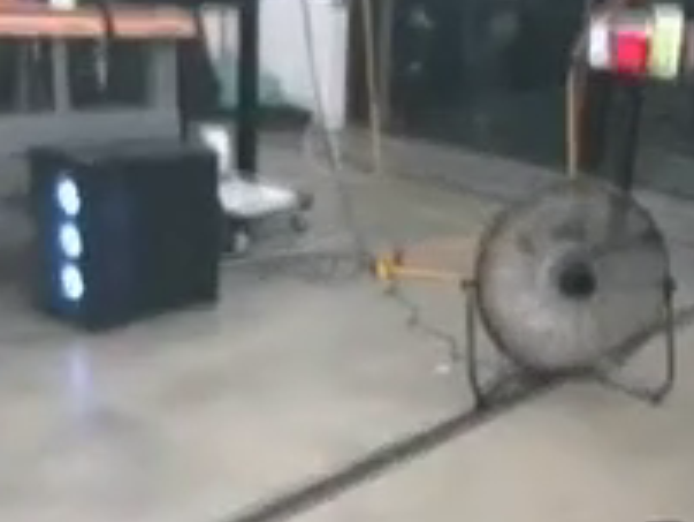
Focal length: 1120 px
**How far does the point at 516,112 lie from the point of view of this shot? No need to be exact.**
around 5.1 m

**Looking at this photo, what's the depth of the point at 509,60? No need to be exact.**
around 5.1 m

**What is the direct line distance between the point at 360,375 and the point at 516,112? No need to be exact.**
around 2.3 m

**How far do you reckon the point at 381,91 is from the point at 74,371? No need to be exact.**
around 2.8 m

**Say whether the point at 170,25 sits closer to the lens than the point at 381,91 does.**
yes

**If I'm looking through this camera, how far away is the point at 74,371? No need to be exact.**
around 3.1 m

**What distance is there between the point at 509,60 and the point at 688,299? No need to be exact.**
around 1.7 m

